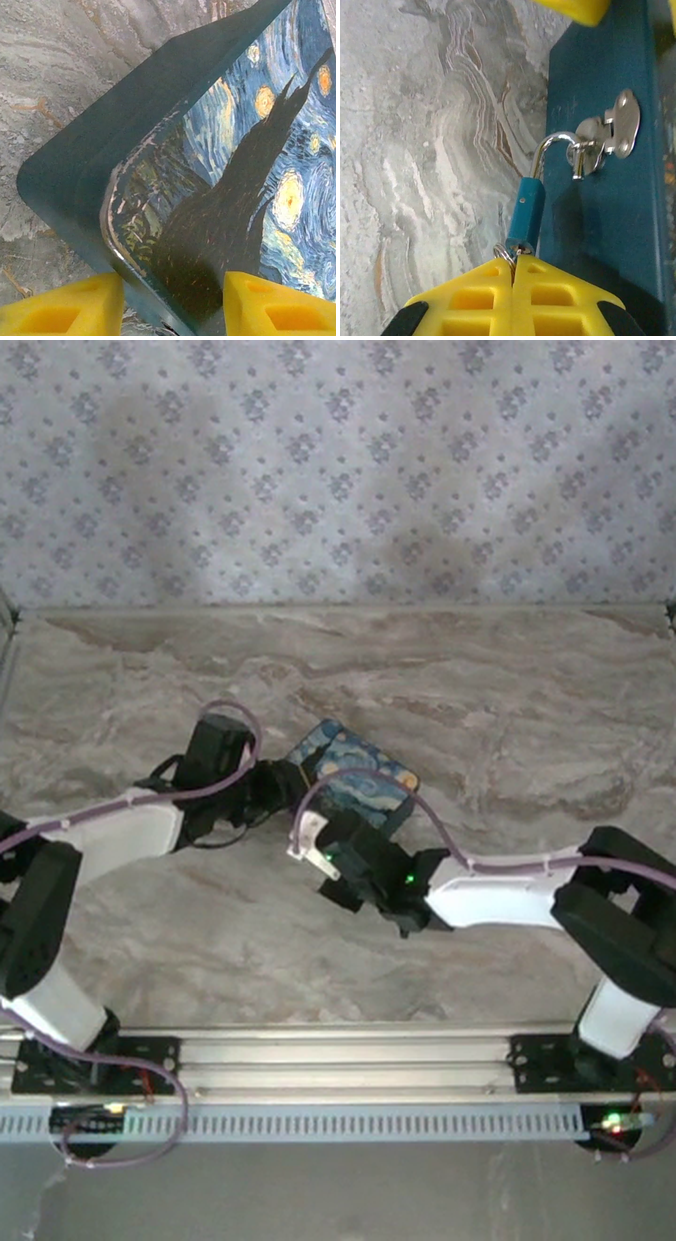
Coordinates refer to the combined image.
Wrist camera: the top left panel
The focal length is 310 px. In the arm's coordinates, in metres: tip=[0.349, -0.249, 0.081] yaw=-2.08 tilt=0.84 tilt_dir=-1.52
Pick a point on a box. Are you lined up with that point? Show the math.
Box: pixel (252, 164)
Going straight down, the gripper lands at: (172, 288)
Error right in the image ≈ 0.026 m
Error up in the image ≈ 0.037 m
Image right, in the arm's axes = (cos(yaw), sin(yaw)) = (cos(-2.08), sin(-2.08)) = (-0.487, -0.873)
Image up, in the arm's axes = (-sin(yaw), cos(yaw)) = (0.873, -0.487)
Move = error right × image right + error up × image up = 0.026 × (-0.487, -0.873) + 0.037 × (0.873, -0.487) = (0.020, -0.041) m
Goal = tip + move = (0.349, -0.249) + (0.020, -0.041) = (0.369, -0.290) m
Length of the move = √(0.020² + (-0.041)²) = 0.046 m
Lined up (within 0.02 m)? 0.046 ≥ 0.02, so no
